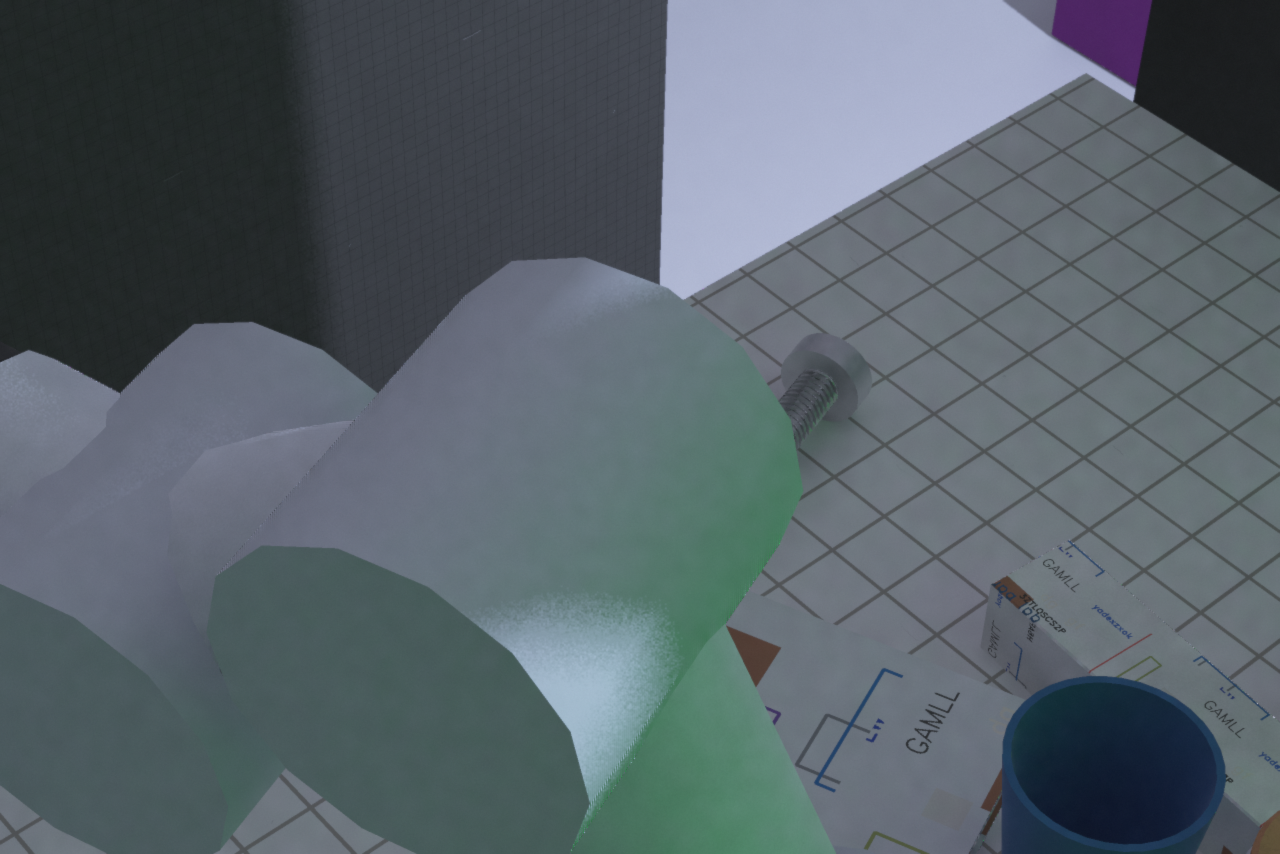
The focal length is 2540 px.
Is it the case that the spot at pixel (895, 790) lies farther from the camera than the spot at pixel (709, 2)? no
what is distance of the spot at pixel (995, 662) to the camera Its depth is about 1020 millimetres.
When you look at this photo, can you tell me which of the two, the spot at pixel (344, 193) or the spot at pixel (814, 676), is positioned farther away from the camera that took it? The spot at pixel (344, 193) is farther.
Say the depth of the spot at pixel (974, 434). It's 1114 millimetres away.
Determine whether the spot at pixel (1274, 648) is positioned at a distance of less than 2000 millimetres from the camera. yes
